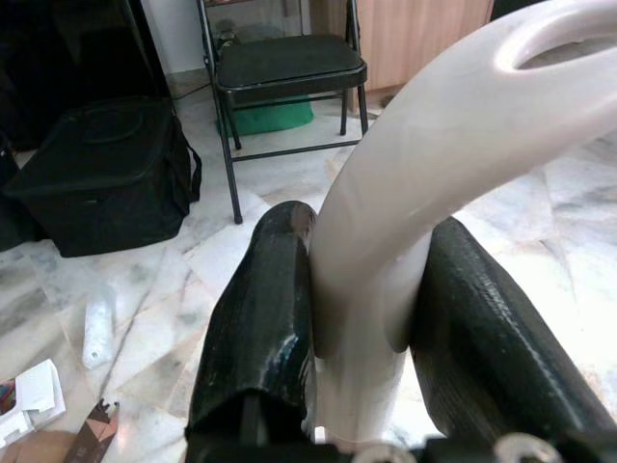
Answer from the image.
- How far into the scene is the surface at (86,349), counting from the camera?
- Its depth is about 79.9 cm.
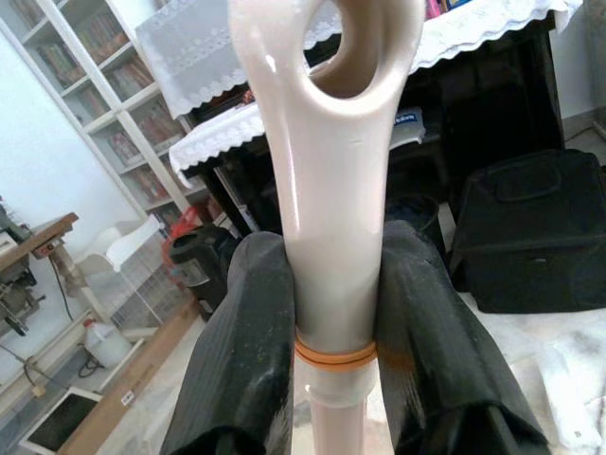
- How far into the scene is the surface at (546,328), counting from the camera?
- Its depth is about 91.8 cm.
